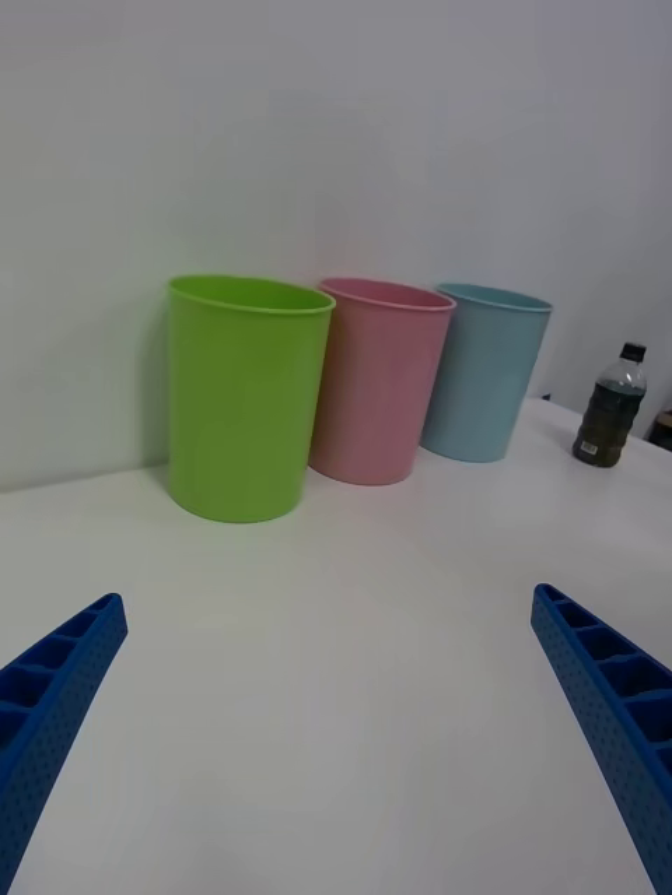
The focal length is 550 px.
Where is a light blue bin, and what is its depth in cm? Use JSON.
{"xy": [483, 371], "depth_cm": 68.0}
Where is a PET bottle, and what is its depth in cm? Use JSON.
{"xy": [612, 407], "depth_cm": 75.1}
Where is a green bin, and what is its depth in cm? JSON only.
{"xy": [245, 396], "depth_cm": 48.5}
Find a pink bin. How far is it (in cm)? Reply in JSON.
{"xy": [378, 381], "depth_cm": 58.1}
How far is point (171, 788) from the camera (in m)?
0.303
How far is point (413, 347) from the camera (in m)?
0.572
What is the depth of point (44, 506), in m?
0.522
